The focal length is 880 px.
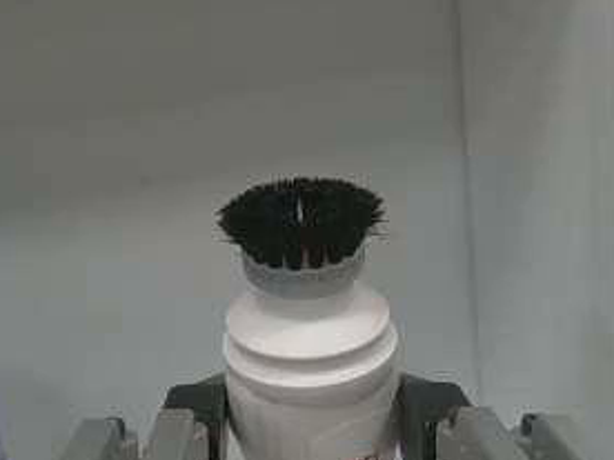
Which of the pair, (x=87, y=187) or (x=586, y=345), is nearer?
(x=586, y=345)

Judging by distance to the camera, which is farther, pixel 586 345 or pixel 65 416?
pixel 65 416

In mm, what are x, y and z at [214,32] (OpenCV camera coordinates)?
(-33, -70, 305)

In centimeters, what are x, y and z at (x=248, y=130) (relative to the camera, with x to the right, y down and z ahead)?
(-2.2, -3.7, 31.8)

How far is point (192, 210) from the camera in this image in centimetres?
32.1

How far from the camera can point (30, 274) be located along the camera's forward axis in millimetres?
312

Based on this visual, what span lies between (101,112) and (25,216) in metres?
0.046

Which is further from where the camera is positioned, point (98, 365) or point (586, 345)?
point (98, 365)

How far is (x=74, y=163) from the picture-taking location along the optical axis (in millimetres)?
305

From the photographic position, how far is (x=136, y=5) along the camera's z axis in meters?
0.296

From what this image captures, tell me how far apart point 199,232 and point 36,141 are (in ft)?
0.219

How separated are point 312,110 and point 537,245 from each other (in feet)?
0.307

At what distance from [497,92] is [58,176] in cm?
15.5

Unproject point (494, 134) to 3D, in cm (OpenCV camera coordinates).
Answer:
(6.5, -3.4, 30.9)

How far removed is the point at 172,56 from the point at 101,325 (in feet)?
0.336

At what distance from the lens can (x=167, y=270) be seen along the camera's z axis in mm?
325

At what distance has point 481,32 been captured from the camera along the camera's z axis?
304mm

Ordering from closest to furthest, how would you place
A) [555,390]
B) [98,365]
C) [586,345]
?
[586,345], [555,390], [98,365]

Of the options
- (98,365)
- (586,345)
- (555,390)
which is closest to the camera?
(586,345)

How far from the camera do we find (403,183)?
13.33 inches

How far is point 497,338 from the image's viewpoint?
34.1 centimetres

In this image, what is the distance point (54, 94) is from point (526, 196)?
0.534 ft

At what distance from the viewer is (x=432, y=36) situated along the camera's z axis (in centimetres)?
32.5
